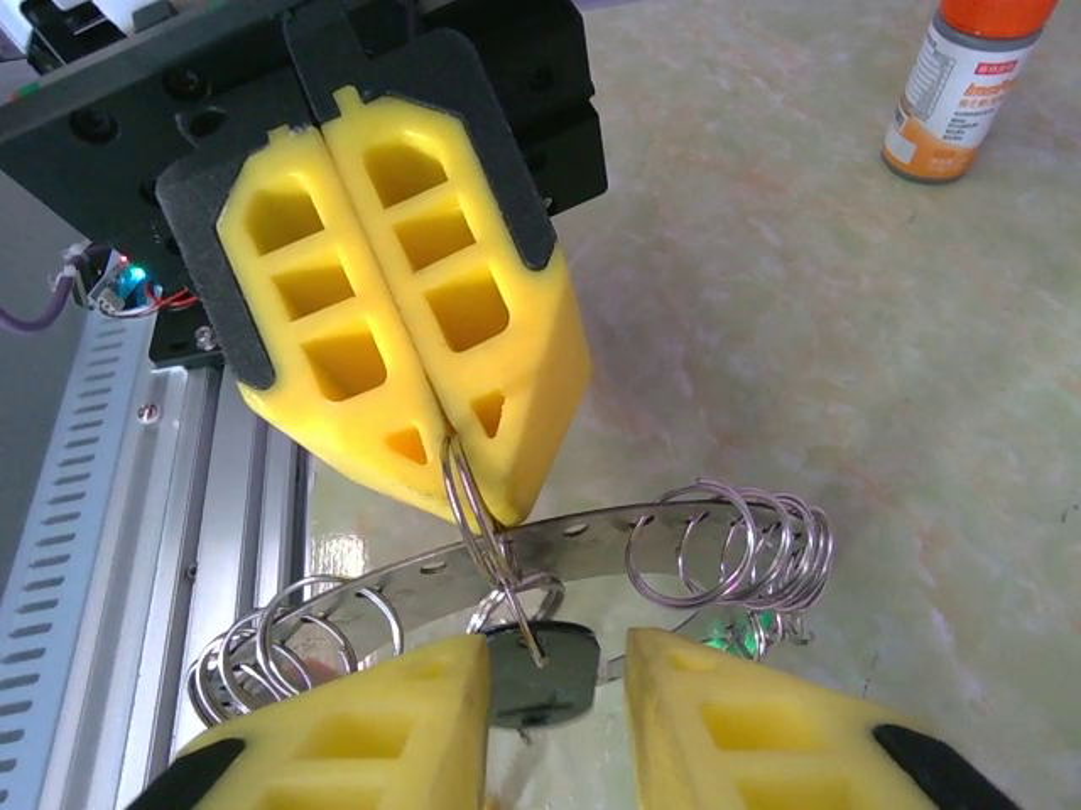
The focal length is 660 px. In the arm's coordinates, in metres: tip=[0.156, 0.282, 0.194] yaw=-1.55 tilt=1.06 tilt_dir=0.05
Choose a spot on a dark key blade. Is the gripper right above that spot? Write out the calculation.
Dark key blade: at (531, 699)
Where the gripper would land: (563, 694)
Gap right in the image ≈ -0.006 m
Gap up in the image ≈ 0.000 m
Image right, in the arm's axes = (cos(yaw), sin(yaw)) = (cos(-1.55), sin(-1.55)) = (0.021, -1.000)
Image up, in the arm's axes = (-sin(yaw), cos(yaw)) = (1.000, 0.021)
Move = gap right × image right + gap up × image up = -0.006 × (0.021, -1.000) + 0.000 × (1.000, 0.021) = (0.000, 0.006) m
Goal = tip + move = (0.156, 0.282) + (0.000, 0.006) = (0.156, 0.288) m
Distance to move = √(0.000² + 0.006²) = 0.006 m
Lined up (within 0.02 m)? 0.006 < 0.02, so yes
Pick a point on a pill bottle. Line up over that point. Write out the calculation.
Pill bottle: at (982, 41)
Where the gripper would land: (563, 694)
Gap right in the image ≈ 0.220 m
Gap up in the image ≈ 0.318 m
Image right, in the arm's axes = (cos(yaw), sin(yaw)) = (cos(-1.55), sin(-1.55)) = (0.021, -1.000)
Image up, in the arm's axes = (-sin(yaw), cos(yaw)) = (1.000, 0.021)
Move = gap right × image right + gap up × image up = 0.220 × (0.021, -1.000) + 0.318 × (1.000, 0.021) = (0.323, -0.213) m
Goal = tip + move = (0.156, 0.282) + (0.323, -0.213) = (0.479, 0.069) m
Distance to move = √(0.323² + (-0.213)²) = 0.387 m
Lined up to begin with (within 0.02 m)? 0.387 ≥ 0.02, so no
